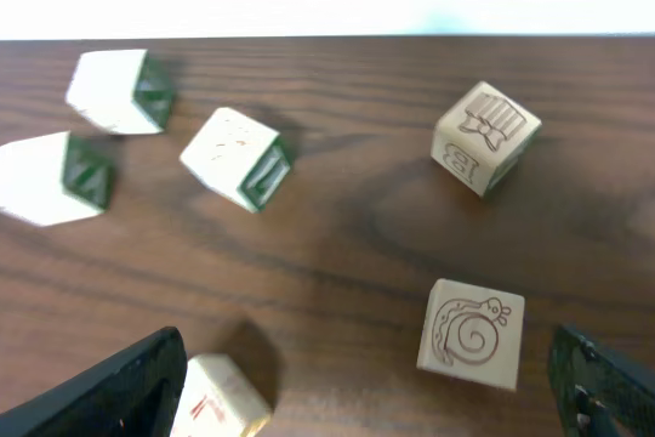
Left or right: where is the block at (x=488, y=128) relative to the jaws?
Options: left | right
right
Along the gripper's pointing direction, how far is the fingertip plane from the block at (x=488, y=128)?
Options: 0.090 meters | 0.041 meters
0.090 meters
